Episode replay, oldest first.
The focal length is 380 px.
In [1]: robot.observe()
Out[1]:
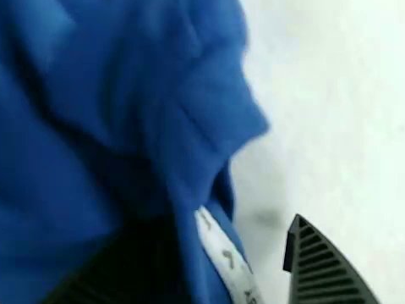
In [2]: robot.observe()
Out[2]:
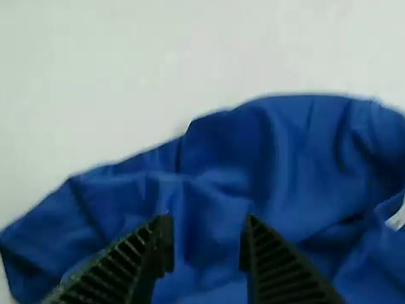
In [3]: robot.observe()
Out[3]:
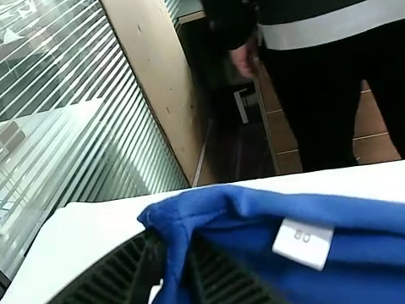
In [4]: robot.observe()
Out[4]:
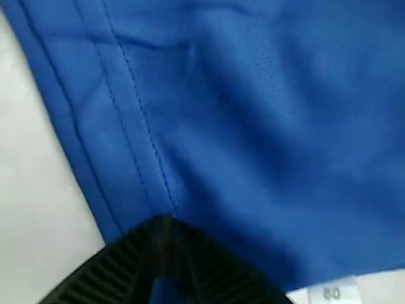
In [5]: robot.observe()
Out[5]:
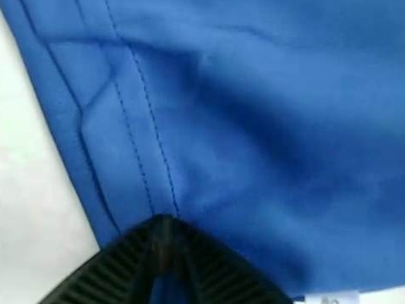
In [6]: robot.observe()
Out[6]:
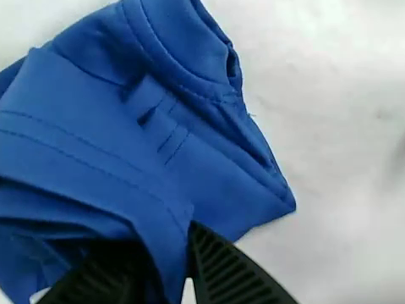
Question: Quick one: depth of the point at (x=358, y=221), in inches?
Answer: About 8.2in.

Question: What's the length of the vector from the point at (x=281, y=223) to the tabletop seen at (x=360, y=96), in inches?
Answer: About 3.0in.

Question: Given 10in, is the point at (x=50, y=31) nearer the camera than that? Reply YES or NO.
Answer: YES.

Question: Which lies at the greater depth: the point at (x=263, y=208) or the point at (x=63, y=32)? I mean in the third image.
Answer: The point at (x=63, y=32).

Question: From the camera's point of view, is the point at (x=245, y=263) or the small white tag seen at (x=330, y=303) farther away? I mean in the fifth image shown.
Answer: The small white tag seen at (x=330, y=303).

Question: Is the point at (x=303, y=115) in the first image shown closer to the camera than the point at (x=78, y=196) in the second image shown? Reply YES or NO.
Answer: YES.

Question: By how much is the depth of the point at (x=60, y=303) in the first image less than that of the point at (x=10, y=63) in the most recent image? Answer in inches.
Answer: 3.9in.

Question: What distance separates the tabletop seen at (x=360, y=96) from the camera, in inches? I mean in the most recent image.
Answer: About 7.6in.

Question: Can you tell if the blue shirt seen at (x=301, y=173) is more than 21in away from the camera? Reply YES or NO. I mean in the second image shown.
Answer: NO.

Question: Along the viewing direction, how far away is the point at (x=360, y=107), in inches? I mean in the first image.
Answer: About 4.8in.

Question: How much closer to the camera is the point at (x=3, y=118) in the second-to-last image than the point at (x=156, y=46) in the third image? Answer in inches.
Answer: 59.7in.

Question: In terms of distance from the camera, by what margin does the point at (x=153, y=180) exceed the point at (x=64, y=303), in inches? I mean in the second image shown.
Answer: About 7.2in.

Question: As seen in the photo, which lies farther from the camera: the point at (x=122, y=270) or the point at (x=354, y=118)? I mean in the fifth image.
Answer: The point at (x=354, y=118).

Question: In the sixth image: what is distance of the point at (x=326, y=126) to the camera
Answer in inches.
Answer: About 7.7in.

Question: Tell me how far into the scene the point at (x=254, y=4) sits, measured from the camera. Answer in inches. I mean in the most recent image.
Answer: About 7.2in.

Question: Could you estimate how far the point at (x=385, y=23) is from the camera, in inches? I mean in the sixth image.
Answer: About 7.3in.

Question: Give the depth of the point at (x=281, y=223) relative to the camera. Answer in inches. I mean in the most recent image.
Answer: About 8.2in.

